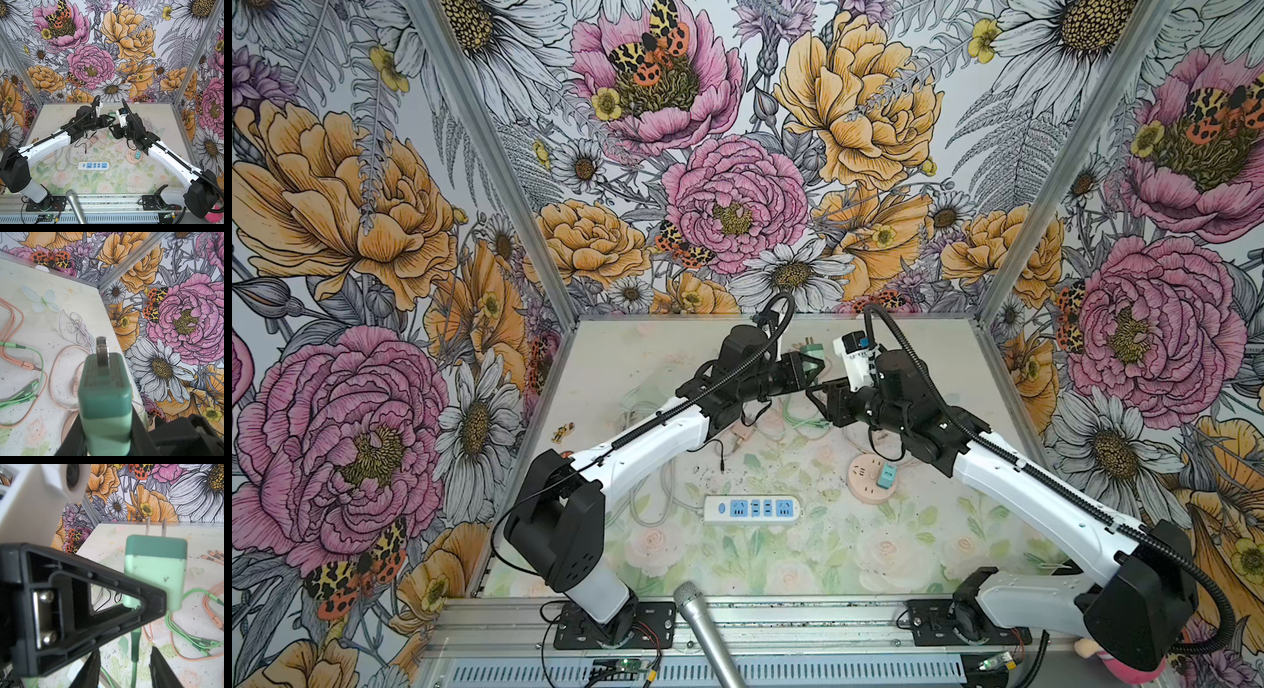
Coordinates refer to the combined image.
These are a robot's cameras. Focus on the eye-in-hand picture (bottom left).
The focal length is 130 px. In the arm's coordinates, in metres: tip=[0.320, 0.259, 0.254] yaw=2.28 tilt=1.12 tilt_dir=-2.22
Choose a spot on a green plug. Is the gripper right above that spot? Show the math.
Green plug: at (155, 568)
Where the gripper would land: (123, 654)
Error right in the image ≈ 0.037 m
Error up in the image ≈ 0.038 m
Image right, in the arm's axes = (cos(yaw), sin(yaw)) = (cos(2.28), sin(2.28)) = (-0.651, 0.759)
Image up, in the arm's axes = (-sin(yaw), cos(yaw)) = (-0.759, -0.651)
Move = error right × image right + error up × image up = 0.037 × (-0.651, 0.759) + 0.038 × (-0.759, -0.651) = (-0.053, 0.003) m
Goal = tip + move = (0.320, 0.259) + (-0.053, 0.003) = (0.267, 0.262) m
Length of the move = √((-0.053)² + 0.003²) = 0.053 m
Lined up (within 0.02 m)? 0.053 ≥ 0.02, so no
